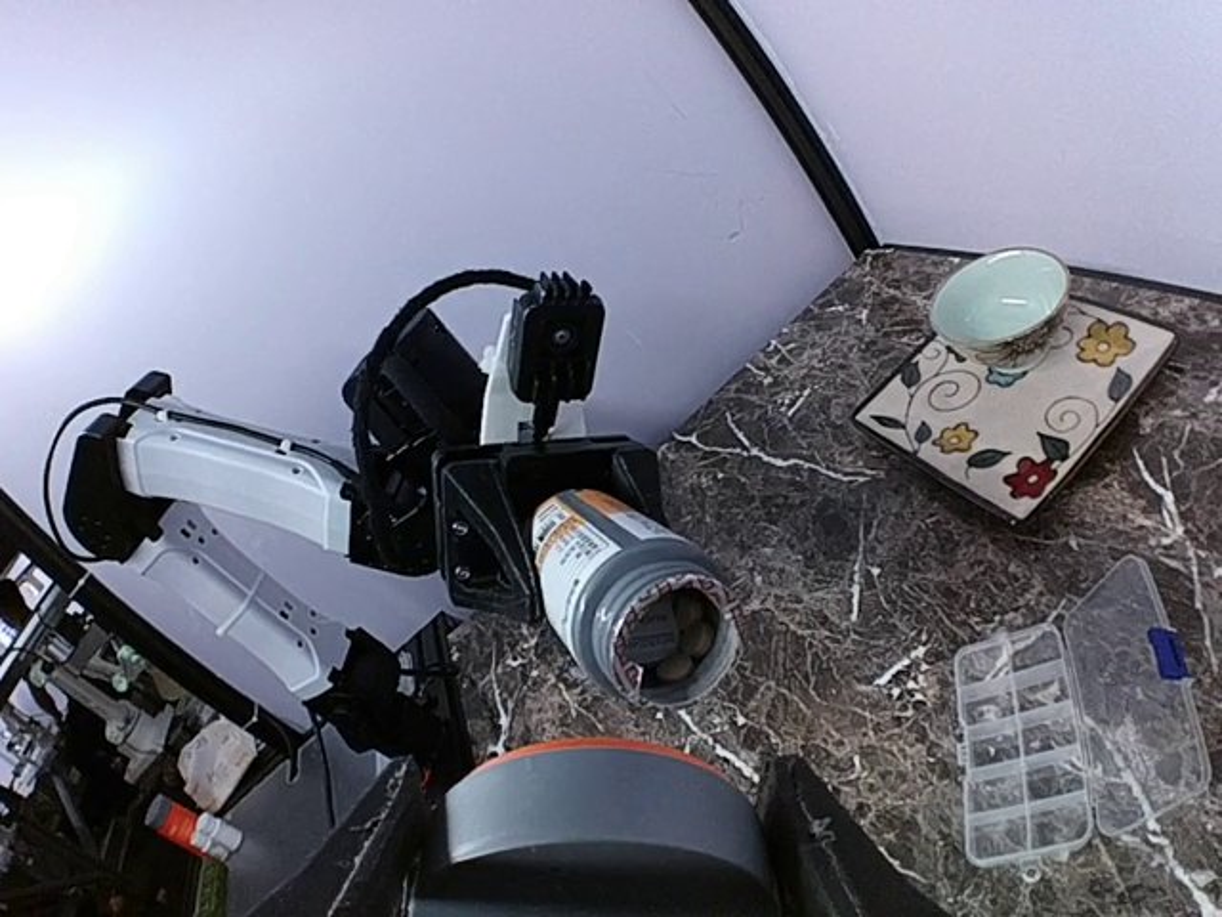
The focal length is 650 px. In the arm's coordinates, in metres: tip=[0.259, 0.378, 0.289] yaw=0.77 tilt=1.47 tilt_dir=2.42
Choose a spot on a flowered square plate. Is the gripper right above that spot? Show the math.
Flowered square plate: pixel (1003, 438)
Going straight down, the gripper lands: below the image
Error right in the image ≈ 0.172 m
Error up in the image ≈ 0.305 m
Image right, in the arm's axes = (cos(yaw), sin(yaw)) = (cos(0.77), sin(0.77)) = (0.718, 0.696)
Image up, in the arm's axes = (-sin(yaw), cos(yaw)) = (-0.696, 0.718)
Move = error right × image right + error up × image up = 0.172 × (0.718, 0.696) + 0.305 × (-0.696, 0.718) = (-0.089, 0.339) m
Target = tip + move = (0.259, 0.378) + (-0.089, 0.339) = (0.170, 0.717) m
Length of the move = √((-0.089)² + 0.339²) = 0.350 m
Lined up (within 0.02 m)? 0.350 ≥ 0.02, so no
